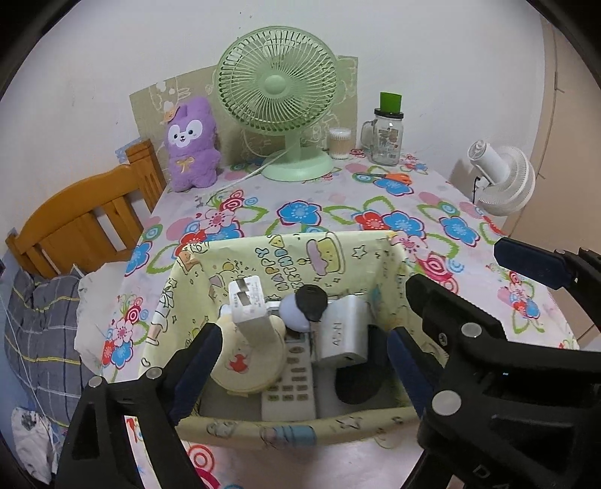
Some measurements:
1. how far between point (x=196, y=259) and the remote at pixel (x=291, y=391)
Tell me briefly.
Around 143 mm, point to point.
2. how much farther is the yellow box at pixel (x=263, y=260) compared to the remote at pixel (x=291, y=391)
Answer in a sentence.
The gap is 33 mm.
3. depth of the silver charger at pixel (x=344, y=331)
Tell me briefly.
About 181 mm.
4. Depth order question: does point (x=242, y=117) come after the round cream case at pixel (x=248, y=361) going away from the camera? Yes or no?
yes
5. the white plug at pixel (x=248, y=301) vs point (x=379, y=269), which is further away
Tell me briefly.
Probably point (x=379, y=269).
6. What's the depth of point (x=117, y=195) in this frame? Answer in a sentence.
The depth is 490 mm.
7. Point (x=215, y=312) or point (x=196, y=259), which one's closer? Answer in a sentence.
That would be point (x=196, y=259).
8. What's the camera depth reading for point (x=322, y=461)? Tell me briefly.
146 mm, roughly.
